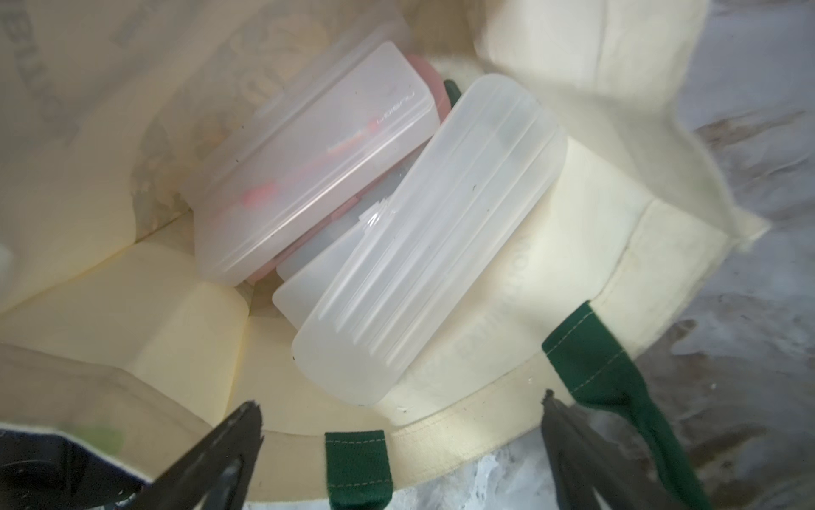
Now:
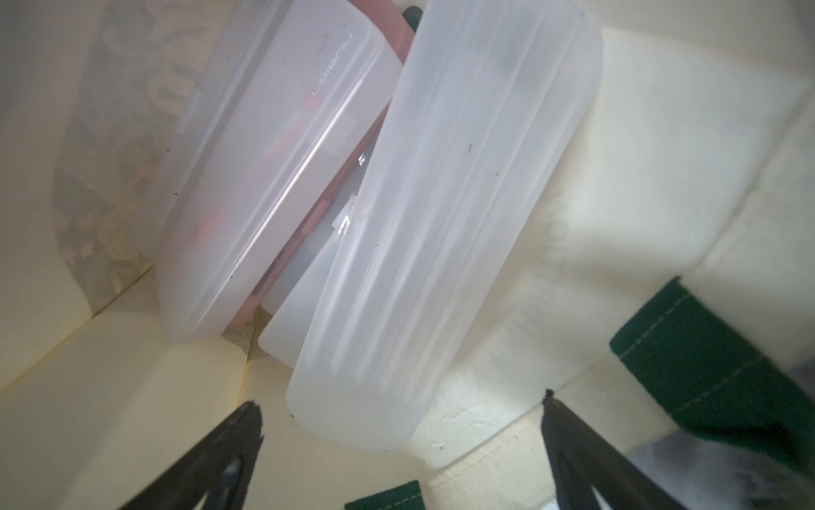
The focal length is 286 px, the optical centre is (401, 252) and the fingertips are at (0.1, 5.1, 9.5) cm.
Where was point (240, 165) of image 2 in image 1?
[301, 157]
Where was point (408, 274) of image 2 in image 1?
[412, 266]
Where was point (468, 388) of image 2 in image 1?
[433, 369]
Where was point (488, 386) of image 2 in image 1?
[450, 369]
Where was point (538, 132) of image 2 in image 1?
[521, 191]
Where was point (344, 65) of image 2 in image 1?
[405, 111]
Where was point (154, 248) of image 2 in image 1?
[199, 200]
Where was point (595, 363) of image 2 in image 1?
[530, 358]
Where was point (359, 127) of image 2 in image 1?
[399, 153]
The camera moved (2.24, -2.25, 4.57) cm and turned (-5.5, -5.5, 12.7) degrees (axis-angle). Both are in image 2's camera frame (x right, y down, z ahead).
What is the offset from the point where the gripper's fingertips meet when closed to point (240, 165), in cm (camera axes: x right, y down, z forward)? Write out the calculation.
Same point in image 1: (301, 157)
Lens distortion: small
With the camera's turn undone = (301, 157) rotated by (5.5, 5.5, -12.7) degrees = (307, 151)
Parallax in x = 307 - 240 = 67 px
Pixels from centre = 307 - 401 = -94 px
Depth = (focal length × move right - pixels from centre × move ahead) / parallax = (286 × 2.24 - (-94) × 4.57) / 67 = (640.64 - (-429.58)) / 67 = 1070.22 / 67 = 16.0 cm
Right of the camera ≈ -9.0 cm
Down from the camera ≈ -4.5 cm
Offset = (right, down, depth) - fingertips = (-9.0, -4.5, 16.0) - (0.1, 5.1, 9.5) = (-9.1, -9.6, 6.5) cm
If I closed now, would that point be between the fingertips? no
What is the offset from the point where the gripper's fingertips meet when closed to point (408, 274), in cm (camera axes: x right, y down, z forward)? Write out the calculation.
Same point in image 1: (412, 266)
Lens distortion: small
With the camera's turn undone = (412, 266) rotated by (5.5, 5.5, -12.7) degrees = (439, 233)
Parallax in y = 233 - 274 = -41 px
Pixels from centre = 233 - 252 = -19 px
Depth = (focal length × move down - pixels from centre × move ahead) / parallax = (286 × (-2.25) - (-19) × 4.57) / (-41) = (-643.5 - (-86.83)) / (-41) = -556.67 / (-41) = 13.6 cm
Right of the camera ≈ 0.4 cm
Down from the camera ≈ 0.9 cm
Offset = (right, down, depth) - fingertips = (0.4, 0.9, 13.6) - (0.1, 5.1, 9.5) = (0.3, -4.2, 4.1) cm
If I closed now, would that point be between the fingertips? no
